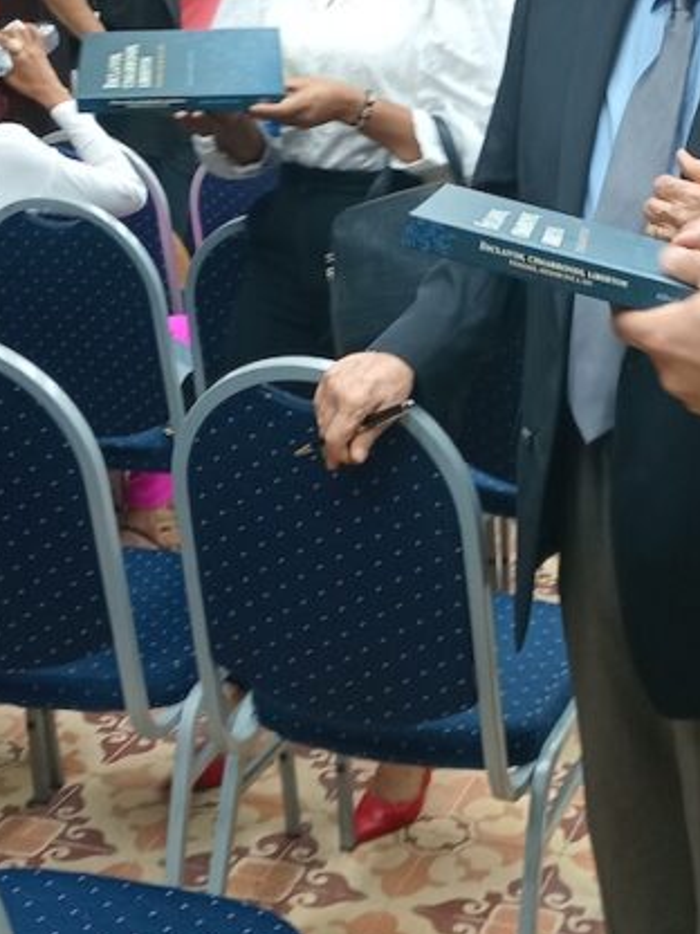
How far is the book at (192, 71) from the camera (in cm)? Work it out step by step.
Edges: (73, 77), (284, 69)
Actual span ≈ 27.4 cm
Span in the image = √((284 − 73)² + (77 − 69)²) = 211 px
Focal length ≈ 1420 px
Depth = focal length × actual span / span in the image = 1420 × 27.4 / 211 = 184.4 cm
